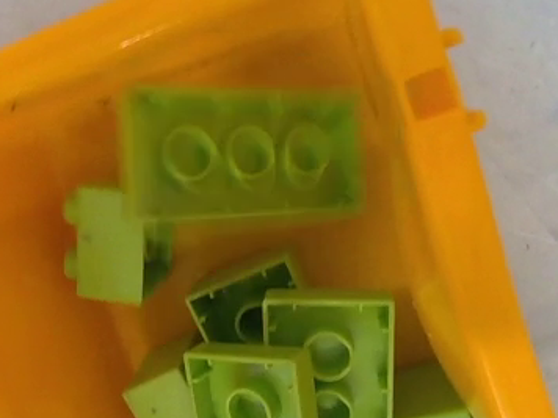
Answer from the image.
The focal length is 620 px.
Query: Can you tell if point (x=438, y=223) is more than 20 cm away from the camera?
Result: nope
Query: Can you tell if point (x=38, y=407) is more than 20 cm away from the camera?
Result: nope
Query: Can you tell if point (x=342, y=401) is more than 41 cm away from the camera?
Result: nope
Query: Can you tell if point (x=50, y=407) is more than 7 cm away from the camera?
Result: yep
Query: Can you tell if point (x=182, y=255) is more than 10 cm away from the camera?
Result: yep
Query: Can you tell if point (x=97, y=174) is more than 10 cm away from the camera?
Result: yep
